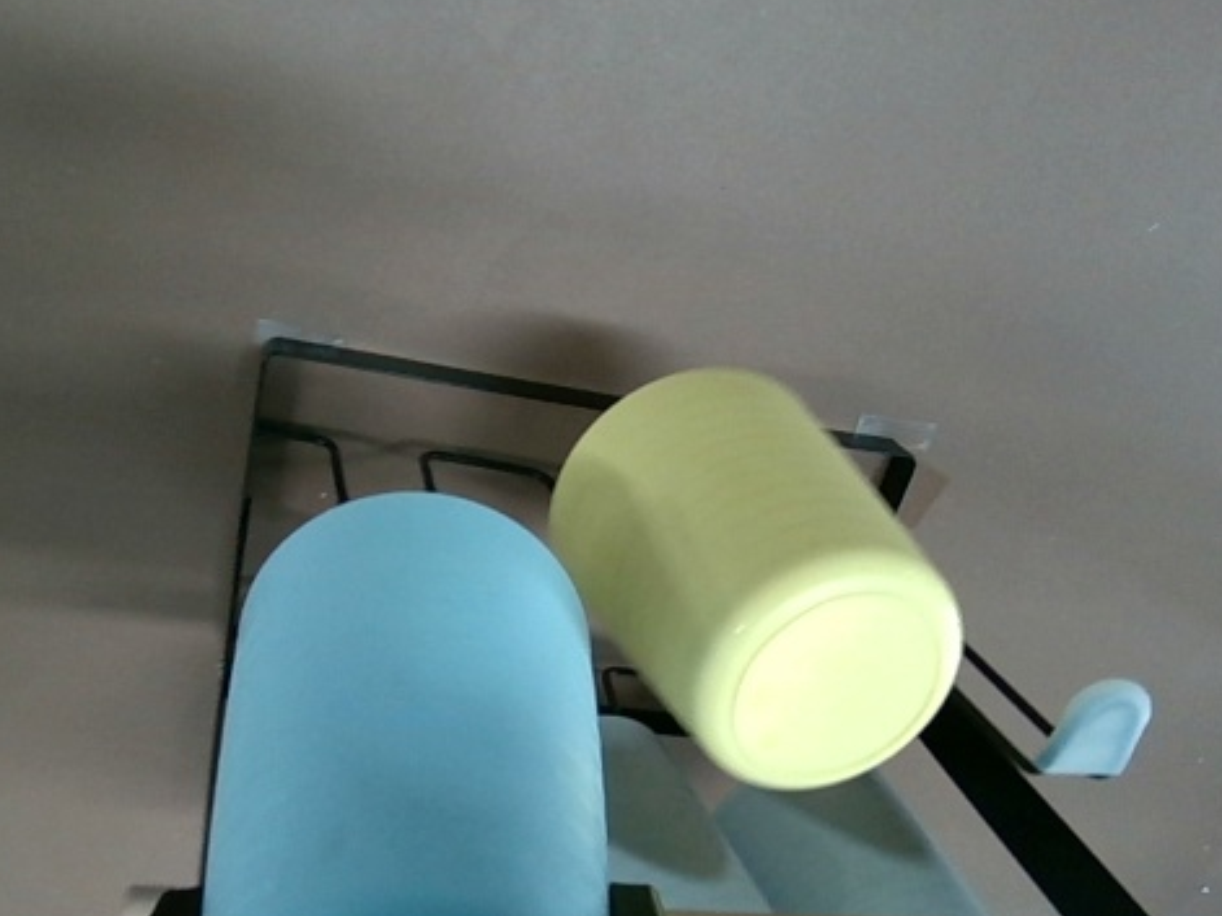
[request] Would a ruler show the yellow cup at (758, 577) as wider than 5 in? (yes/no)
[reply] no
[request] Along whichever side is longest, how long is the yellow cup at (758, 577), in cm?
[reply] approx. 10 cm
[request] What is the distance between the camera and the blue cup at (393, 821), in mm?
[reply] approx. 127 mm
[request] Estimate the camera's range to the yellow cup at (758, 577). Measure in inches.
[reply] approx. 8 in
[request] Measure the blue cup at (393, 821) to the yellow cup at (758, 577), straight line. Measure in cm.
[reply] approx. 10 cm
